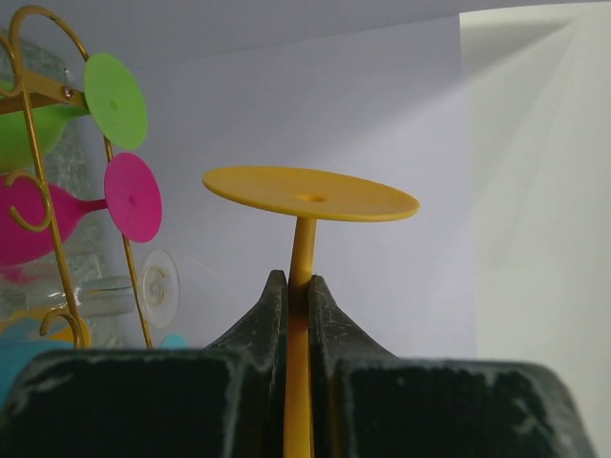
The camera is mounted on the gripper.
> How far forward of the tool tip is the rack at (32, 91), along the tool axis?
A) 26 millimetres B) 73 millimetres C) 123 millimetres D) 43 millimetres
C) 123 millimetres
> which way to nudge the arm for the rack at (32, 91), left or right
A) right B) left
B) left
